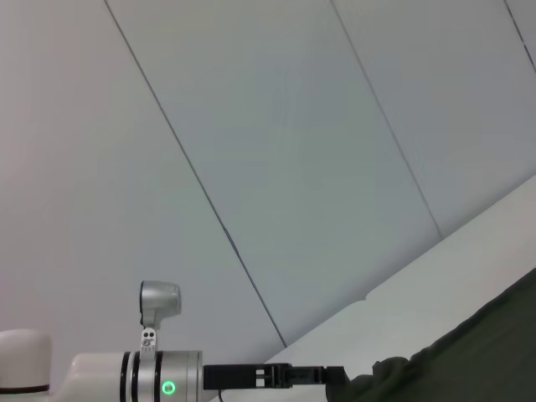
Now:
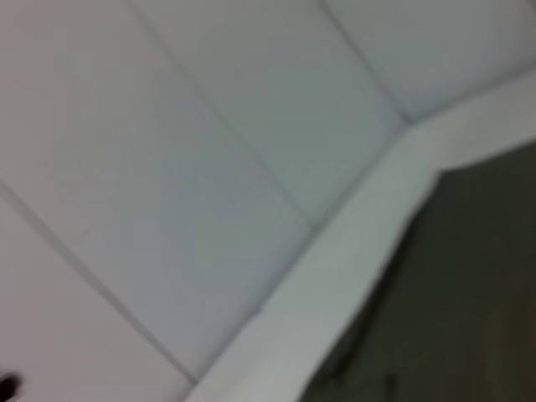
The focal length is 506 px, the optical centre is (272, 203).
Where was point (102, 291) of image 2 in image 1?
[225, 230]
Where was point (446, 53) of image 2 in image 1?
out of view
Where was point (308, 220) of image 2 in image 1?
[436, 224]
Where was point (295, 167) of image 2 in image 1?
[438, 166]
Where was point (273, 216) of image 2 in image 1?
[401, 209]
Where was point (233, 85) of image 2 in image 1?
[400, 66]
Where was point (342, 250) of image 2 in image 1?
[470, 263]
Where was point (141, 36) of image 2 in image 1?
out of view
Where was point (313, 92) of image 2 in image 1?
[480, 94]
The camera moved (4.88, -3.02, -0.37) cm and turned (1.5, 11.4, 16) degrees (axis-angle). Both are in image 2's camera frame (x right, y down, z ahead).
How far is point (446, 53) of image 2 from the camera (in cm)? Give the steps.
Match in image 1: out of view, so can't triangulate
Depth by eye ≈ 105.3 cm
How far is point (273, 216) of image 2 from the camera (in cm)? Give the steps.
Match in image 1: (401, 209)
Lens distortion: small
Corrected for the turn = (401, 209) rotated by (-1.5, -11.4, -16) degrees = (297, 201)
Disparity in x = 297 − 273 = 24 px
Pixels from centre = 297 − 272 = 25 px
Depth = (focal length × move right − pixels from centre × move ahead) ÷ disparity = (506 × 4.88 − 25 × (-0.37)) ÷ 24 = (2469.28 − (-9.25)) ÷ 24 = 2478.53 ÷ 24 = 103.3 cm
